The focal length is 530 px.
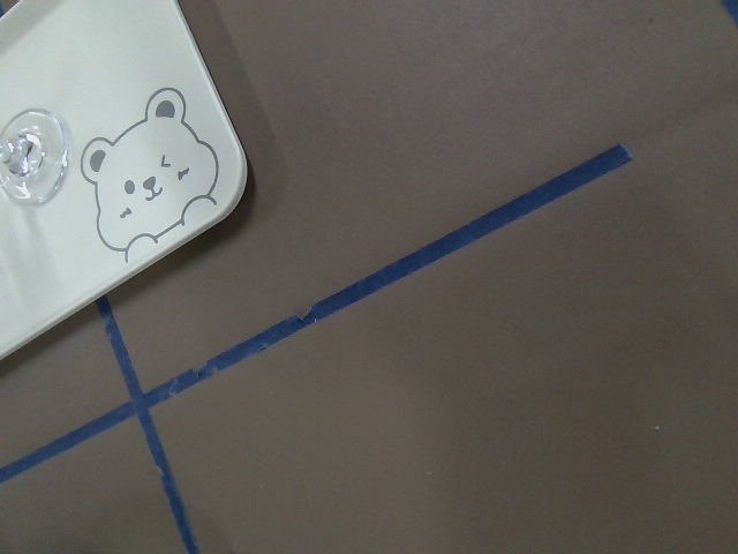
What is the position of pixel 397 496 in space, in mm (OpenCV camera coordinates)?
(15, 121, 292)

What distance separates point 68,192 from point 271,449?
0.755 ft

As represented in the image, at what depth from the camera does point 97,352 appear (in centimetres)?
36.2

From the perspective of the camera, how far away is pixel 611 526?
25.7cm

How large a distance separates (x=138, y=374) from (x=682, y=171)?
0.34 m

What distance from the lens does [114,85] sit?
36.4 centimetres

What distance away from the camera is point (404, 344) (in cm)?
29.4

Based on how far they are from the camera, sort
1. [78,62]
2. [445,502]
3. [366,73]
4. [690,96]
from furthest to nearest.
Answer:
[78,62], [366,73], [445,502], [690,96]

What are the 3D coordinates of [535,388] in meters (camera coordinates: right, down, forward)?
(0.084, 0.057, 0.271)

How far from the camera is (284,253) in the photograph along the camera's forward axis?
12.58 inches

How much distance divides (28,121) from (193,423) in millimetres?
252

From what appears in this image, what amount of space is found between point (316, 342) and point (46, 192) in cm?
23.3

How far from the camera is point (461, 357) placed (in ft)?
0.93

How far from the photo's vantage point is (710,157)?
24.9 cm

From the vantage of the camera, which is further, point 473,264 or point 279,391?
point 279,391

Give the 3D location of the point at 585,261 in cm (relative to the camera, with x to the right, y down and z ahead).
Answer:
(10.7, -0.7, 26.5)

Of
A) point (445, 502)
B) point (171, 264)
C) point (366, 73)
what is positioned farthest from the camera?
point (171, 264)

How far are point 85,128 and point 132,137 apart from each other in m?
0.04

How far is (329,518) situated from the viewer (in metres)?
0.30

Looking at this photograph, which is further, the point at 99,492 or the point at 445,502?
the point at 99,492

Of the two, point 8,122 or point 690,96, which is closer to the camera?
point 690,96

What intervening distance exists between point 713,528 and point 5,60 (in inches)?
21.18

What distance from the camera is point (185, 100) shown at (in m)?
0.34
